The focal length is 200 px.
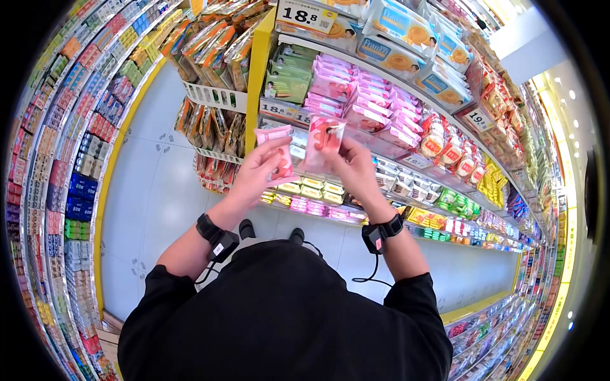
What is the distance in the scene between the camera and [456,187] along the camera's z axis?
24.40 inches

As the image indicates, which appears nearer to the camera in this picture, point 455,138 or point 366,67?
point 366,67

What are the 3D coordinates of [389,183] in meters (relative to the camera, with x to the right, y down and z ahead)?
(0.342, -0.049, 0.714)

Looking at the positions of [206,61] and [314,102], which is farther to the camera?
[314,102]

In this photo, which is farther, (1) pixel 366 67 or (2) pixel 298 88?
(2) pixel 298 88

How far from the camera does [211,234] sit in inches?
13.35

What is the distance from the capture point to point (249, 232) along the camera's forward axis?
1.520 meters

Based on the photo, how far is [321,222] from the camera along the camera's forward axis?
1.662 m

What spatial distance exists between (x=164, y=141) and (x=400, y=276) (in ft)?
6.530

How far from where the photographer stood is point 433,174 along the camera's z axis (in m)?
0.573

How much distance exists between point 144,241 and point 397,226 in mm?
2129

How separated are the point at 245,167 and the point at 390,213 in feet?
0.934

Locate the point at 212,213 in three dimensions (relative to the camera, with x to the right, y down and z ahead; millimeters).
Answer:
(-169, 34, 338)

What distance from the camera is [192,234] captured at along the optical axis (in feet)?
1.080

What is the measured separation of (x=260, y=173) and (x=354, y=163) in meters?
0.170

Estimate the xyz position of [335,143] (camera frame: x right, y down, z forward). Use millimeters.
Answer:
(59, -94, 342)

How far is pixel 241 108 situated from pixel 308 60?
22.7 cm

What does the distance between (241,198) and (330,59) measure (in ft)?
1.377

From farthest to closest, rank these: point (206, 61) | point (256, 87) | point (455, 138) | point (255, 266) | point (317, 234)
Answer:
1. point (317, 234)
2. point (455, 138)
3. point (255, 266)
4. point (256, 87)
5. point (206, 61)

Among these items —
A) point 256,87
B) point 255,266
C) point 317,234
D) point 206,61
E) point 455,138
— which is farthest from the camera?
point 317,234

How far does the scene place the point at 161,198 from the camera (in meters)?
1.768

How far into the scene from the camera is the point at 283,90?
40.3 centimetres

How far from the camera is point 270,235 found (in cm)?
154.5
